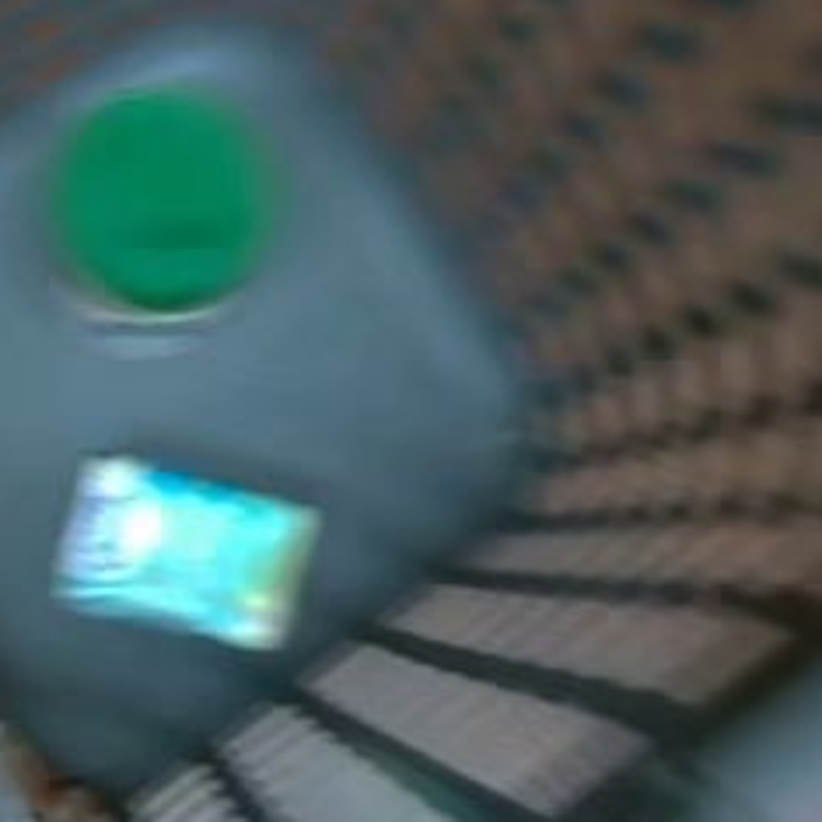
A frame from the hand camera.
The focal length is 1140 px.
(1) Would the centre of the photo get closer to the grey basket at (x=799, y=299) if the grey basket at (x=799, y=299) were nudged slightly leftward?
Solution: yes
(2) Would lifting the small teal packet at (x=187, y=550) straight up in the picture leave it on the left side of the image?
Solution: yes
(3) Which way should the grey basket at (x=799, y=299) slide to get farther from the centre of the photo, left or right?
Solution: right
